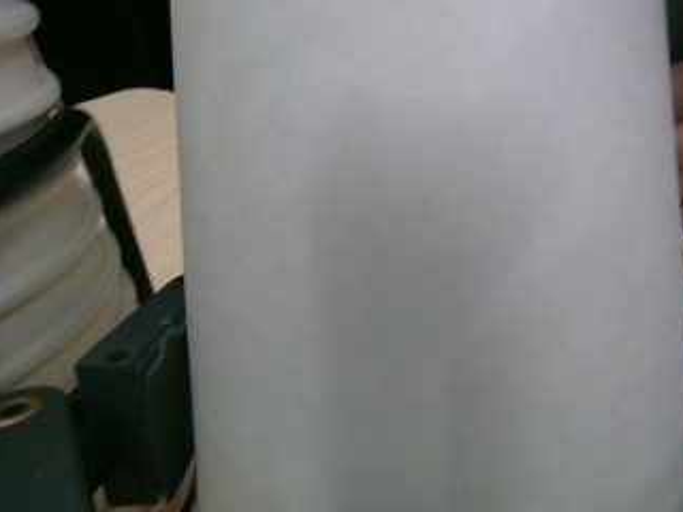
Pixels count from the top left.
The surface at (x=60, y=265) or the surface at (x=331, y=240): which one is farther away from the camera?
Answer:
surface at (x=60, y=265)
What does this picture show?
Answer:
A plain, pale grey-white surface fills most of the view, with dark gripper parts and a ribbed whitish piece at the left.
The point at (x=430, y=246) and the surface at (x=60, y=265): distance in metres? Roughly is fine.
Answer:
0.08
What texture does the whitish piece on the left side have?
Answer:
Rounded ridges, like ribbing
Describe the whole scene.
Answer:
A smooth, pale grey-white object is right in front of the camera and blocks most of the view. On the left are a ribbed, off-white piece with a dark band and some dark green or black parts that look like part of a gripper. Behind them is a bit of a light wood-coloured surface, with a dark background at the top.
